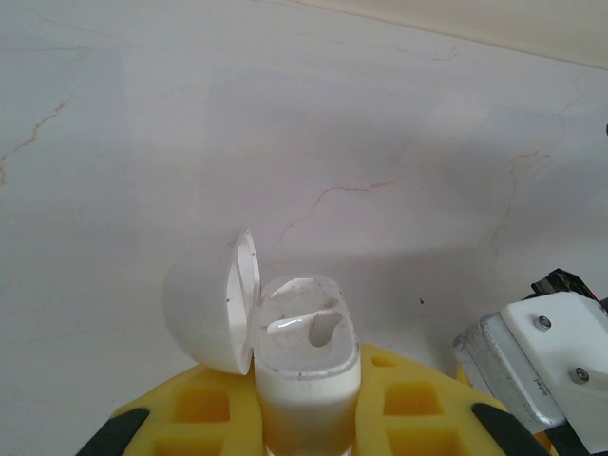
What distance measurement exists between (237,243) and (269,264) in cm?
17.6

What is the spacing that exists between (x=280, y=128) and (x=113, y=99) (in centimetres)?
13.6

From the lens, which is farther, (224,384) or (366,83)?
(366,83)

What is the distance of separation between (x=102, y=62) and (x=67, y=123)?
77 mm

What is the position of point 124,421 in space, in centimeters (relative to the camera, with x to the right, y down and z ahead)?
(-2.9, 3.2, 6.0)

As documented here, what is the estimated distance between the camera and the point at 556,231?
1.184 ft

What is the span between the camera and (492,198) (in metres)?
0.360

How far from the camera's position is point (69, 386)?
0.606 feet

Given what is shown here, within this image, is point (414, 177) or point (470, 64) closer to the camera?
point (414, 177)

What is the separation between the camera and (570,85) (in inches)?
21.99

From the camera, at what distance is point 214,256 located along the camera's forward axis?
72 millimetres

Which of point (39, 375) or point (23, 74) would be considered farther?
point (23, 74)

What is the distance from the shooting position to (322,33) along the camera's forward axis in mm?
437

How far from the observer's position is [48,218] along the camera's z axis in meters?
0.227

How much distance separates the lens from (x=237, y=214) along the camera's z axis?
0.879 feet

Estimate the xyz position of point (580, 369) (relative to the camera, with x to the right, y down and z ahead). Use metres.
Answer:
(0.098, 0.050, 0.132)

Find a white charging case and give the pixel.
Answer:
(306, 332)

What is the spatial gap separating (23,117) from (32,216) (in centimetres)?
8.6
